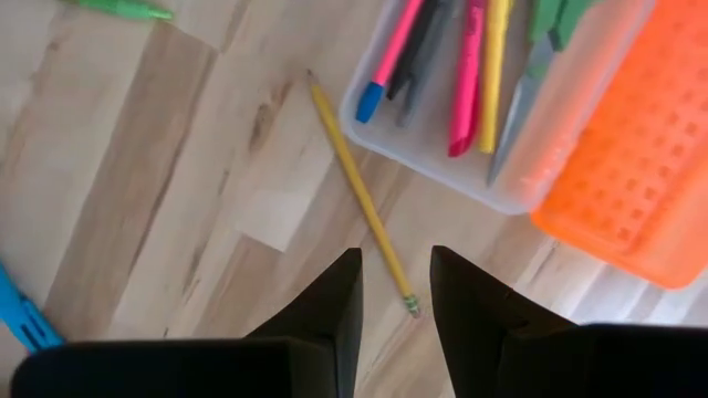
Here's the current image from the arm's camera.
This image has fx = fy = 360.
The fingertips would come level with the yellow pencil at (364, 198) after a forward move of 0.134 metres.
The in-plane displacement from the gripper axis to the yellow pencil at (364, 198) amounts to 0.009 metres left and 0.030 metres down.
